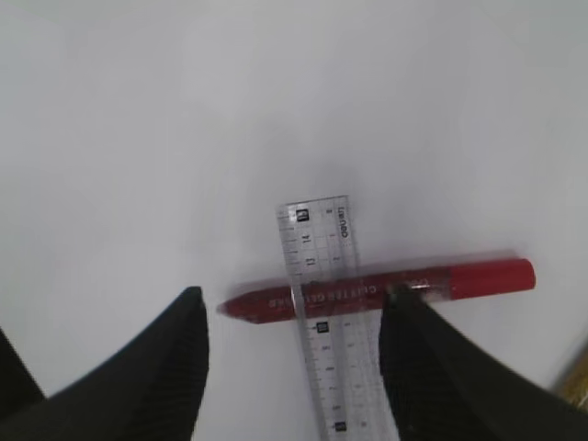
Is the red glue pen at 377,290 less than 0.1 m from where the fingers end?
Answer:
yes
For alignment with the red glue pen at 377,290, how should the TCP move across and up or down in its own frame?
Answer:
right: 0.036 m; down: 0.037 m
